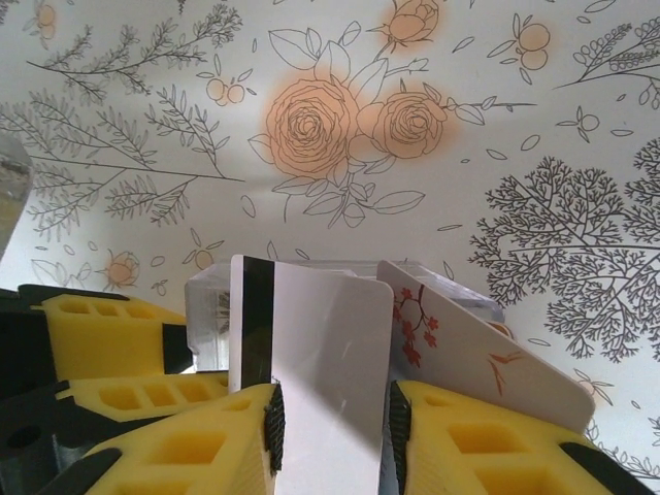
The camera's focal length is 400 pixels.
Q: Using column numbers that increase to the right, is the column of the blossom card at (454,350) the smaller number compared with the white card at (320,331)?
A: No.
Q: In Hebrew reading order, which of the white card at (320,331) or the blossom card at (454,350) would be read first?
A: The blossom card.
